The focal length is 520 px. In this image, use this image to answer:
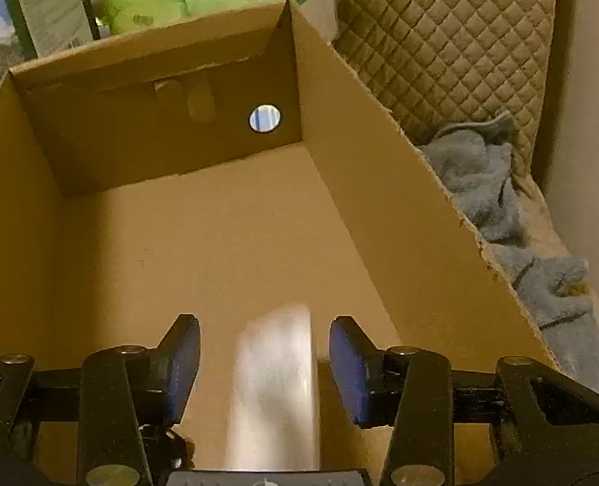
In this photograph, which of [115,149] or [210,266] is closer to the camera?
[210,266]

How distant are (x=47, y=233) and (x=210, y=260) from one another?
119mm

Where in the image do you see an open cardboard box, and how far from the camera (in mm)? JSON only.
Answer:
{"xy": [357, 112], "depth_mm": 267}

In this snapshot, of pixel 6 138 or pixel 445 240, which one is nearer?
pixel 445 240

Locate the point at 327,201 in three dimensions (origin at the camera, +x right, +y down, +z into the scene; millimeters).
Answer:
(20, -30, 378)

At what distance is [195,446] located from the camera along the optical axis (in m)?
0.257

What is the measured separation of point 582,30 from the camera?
691 mm

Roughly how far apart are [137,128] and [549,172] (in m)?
0.801

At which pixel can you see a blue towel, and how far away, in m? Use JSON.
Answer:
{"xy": [496, 175], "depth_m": 0.716}

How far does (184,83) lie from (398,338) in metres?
0.228

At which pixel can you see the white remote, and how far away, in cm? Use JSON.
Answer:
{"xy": [277, 391], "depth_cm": 27.8}

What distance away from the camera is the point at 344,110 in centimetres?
28.9

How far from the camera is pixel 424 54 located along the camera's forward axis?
67.6cm

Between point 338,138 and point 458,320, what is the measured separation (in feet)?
0.509

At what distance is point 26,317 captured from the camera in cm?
26.8

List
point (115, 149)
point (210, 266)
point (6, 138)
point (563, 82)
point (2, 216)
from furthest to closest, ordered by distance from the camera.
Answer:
1. point (563, 82)
2. point (115, 149)
3. point (210, 266)
4. point (6, 138)
5. point (2, 216)

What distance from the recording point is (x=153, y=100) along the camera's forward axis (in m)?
0.357

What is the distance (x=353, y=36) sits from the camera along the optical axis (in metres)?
0.635

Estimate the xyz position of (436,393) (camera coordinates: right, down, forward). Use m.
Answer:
(0.023, 0.025, 0.081)

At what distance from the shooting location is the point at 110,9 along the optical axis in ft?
1.747
